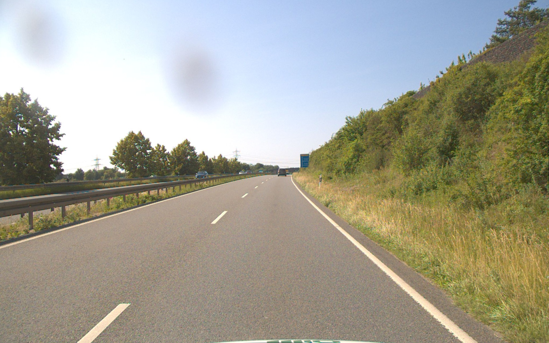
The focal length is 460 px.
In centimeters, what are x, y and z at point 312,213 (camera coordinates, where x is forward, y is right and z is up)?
(1633, 118, -153)

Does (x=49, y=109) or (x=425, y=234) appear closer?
(x=425, y=234)

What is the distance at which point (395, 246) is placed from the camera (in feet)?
29.7

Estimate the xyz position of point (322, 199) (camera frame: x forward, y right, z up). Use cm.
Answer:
(2230, 209, -141)

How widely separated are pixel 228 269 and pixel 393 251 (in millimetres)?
3454

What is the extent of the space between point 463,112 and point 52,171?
107 feet

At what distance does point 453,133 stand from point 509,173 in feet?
21.7

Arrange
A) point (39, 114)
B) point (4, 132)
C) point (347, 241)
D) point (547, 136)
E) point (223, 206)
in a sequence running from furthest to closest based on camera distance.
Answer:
point (39, 114) → point (4, 132) → point (223, 206) → point (547, 136) → point (347, 241)

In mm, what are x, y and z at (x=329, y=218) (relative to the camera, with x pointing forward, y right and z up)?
(14677, 1594, -1519)

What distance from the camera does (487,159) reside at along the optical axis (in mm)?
14963

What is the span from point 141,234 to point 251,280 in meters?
5.22

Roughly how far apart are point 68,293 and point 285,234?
19.9ft

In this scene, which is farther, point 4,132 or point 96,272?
point 4,132

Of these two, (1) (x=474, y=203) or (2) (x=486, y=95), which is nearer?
(1) (x=474, y=203)

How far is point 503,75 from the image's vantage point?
1858 cm

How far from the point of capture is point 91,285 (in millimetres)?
6201

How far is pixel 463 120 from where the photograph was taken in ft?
69.0

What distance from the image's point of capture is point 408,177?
22424 mm

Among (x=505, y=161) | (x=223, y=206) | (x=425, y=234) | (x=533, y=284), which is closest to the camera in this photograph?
(x=533, y=284)

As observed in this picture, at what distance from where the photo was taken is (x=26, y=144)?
36963 mm

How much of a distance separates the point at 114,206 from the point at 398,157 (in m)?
13.3

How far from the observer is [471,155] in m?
16.8

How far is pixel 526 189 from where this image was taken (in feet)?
38.1
